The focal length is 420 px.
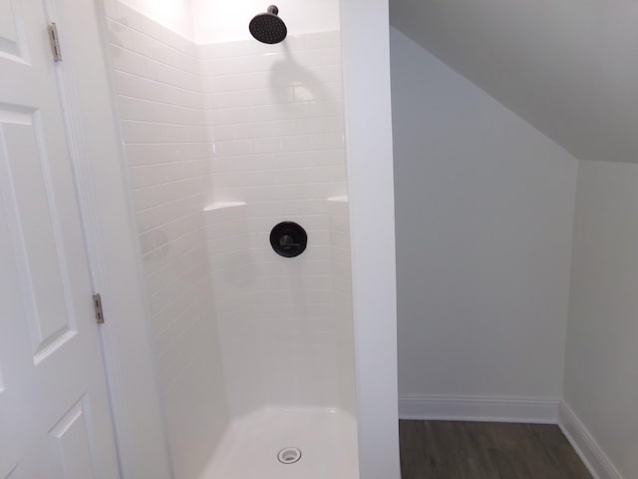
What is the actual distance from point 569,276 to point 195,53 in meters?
2.20

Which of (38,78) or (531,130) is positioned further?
(531,130)

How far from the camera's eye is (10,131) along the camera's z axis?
98 centimetres

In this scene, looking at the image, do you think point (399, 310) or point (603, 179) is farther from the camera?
point (399, 310)

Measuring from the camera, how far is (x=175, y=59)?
176 cm

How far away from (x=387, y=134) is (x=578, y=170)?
142 centimetres

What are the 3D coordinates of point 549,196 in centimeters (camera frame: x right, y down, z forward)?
(120, -23, 220)

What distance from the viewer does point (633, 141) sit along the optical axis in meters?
1.50

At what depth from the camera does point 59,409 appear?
1108mm

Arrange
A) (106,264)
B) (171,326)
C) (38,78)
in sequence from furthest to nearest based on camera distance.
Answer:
(171,326)
(106,264)
(38,78)

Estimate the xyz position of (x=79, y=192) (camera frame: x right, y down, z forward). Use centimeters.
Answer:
(-69, -14, 121)

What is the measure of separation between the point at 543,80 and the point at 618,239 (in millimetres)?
797

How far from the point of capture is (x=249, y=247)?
7.00ft

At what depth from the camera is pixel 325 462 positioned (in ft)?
6.31

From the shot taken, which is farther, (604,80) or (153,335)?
(153,335)

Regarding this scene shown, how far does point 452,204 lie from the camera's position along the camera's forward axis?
90.0 inches

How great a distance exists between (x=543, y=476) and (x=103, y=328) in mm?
2061

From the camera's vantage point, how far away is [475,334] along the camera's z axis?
2404 mm

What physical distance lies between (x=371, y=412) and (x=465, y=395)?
1.31 metres

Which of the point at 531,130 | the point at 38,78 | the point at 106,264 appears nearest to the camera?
the point at 38,78

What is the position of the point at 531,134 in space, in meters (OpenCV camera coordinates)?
(1.08, -0.54, 2.15)

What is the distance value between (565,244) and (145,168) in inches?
81.6

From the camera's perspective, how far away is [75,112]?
3.87 feet
